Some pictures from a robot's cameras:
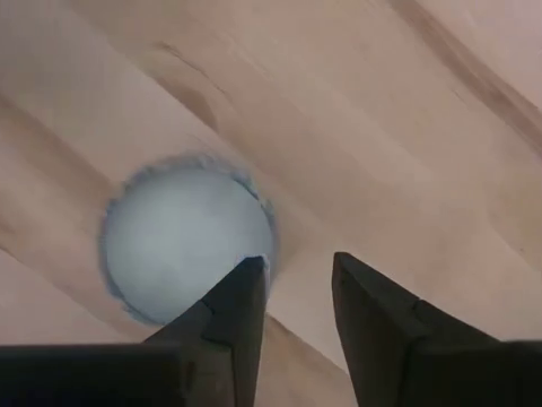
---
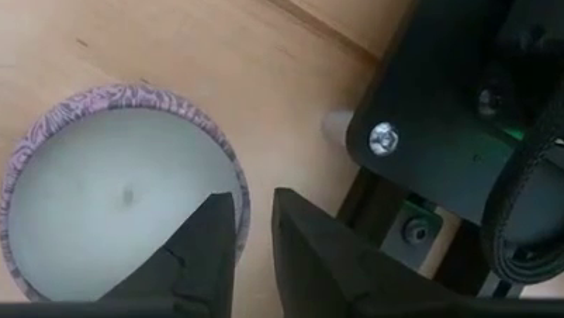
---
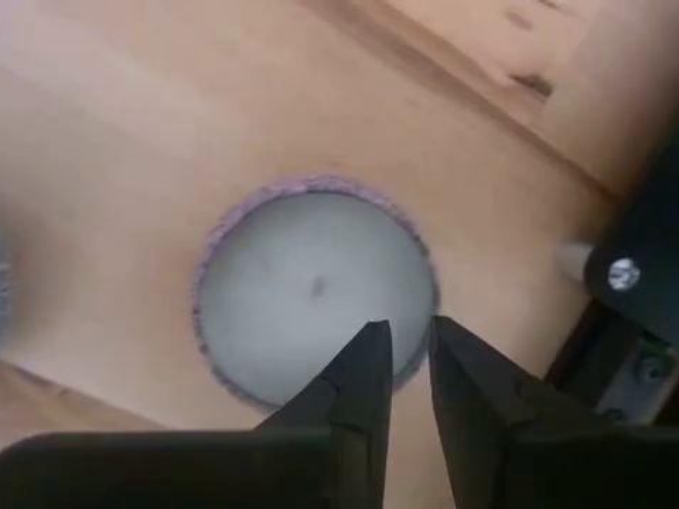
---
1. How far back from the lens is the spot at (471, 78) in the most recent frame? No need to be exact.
~138 mm.
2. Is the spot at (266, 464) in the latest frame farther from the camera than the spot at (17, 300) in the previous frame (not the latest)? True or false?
False.
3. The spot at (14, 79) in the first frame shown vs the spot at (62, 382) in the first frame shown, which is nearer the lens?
The spot at (62, 382) in the first frame shown.
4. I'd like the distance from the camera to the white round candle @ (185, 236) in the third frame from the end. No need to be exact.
~149 mm.
